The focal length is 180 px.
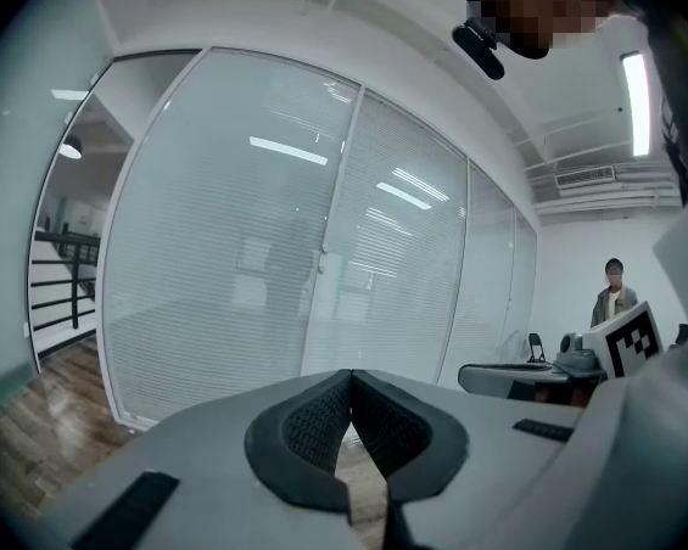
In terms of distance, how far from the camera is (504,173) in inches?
70.15

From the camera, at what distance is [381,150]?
42.54 inches

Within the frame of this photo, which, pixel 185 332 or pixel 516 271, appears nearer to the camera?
pixel 185 332

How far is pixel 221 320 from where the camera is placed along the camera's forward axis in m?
0.78

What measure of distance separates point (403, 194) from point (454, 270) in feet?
2.43

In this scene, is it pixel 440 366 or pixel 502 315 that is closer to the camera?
pixel 440 366

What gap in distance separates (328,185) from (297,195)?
7.09 inches

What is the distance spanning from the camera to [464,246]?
4.571 feet

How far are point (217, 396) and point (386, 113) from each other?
2130 millimetres

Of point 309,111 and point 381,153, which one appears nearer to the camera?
point 309,111

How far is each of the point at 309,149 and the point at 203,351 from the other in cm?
120.0

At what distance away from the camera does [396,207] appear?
1123mm

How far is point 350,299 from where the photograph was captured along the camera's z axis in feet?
3.35

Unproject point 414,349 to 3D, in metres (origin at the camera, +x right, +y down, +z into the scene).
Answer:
(0.510, 0.543, 1.218)

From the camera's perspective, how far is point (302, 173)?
900 millimetres

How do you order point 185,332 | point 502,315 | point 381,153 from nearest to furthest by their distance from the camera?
1. point 185,332
2. point 381,153
3. point 502,315

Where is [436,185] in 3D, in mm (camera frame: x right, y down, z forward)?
(718, -706, 1266)

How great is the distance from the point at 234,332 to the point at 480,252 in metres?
2.02

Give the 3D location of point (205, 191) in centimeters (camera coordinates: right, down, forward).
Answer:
(-66.9, -40.5, 72.7)

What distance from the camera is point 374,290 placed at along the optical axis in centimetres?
107.6

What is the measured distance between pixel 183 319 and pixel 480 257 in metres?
2.24

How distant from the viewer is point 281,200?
87.0cm

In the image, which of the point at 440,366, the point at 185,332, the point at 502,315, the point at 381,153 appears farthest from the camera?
the point at 502,315
